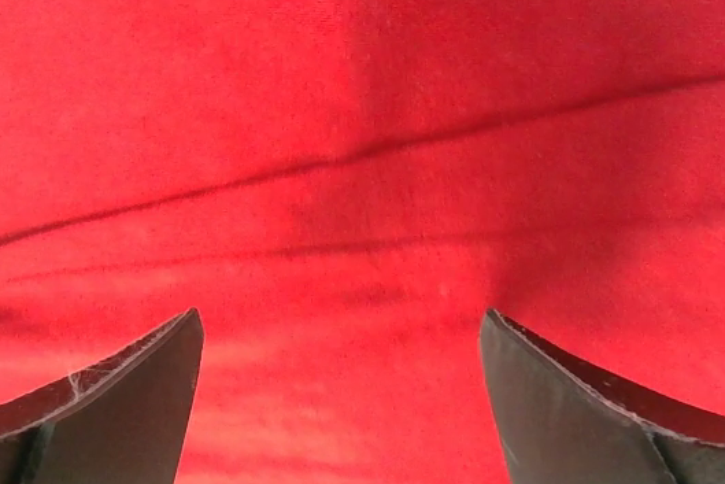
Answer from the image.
The forward offset of the red cloth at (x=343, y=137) from the gripper's fingertips along the approach axis is 4.4 cm.
